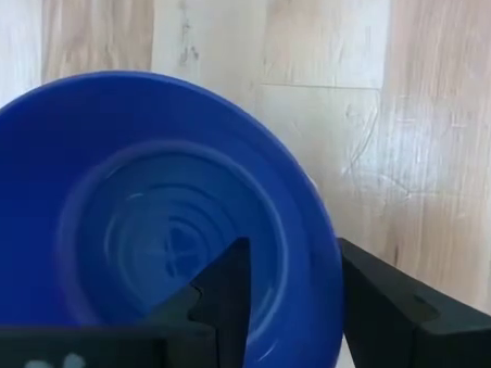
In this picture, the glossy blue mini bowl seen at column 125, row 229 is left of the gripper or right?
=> left
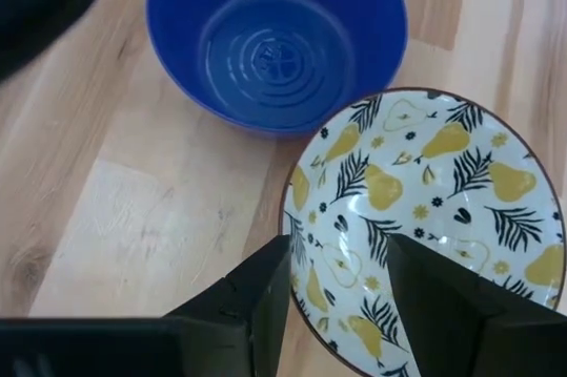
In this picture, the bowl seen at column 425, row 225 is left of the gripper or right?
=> right
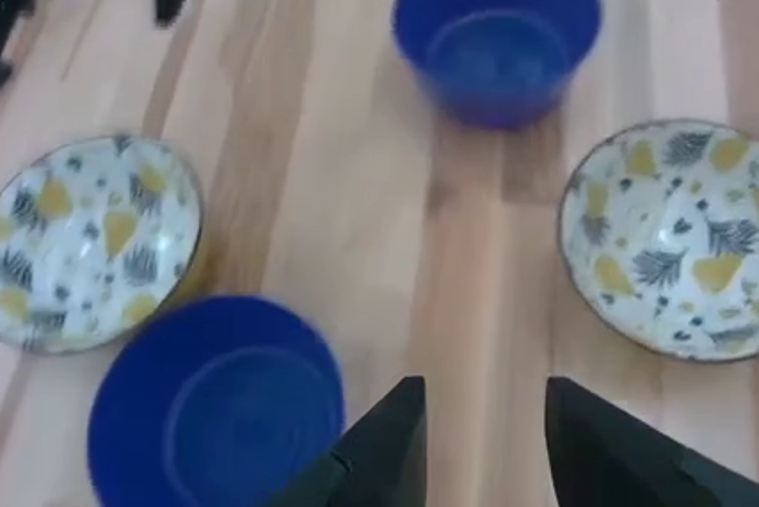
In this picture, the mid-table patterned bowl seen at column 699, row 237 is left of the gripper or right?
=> right
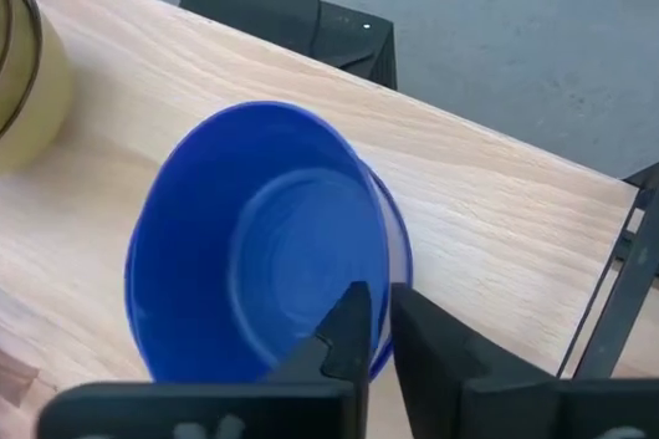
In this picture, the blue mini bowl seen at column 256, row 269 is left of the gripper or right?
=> left
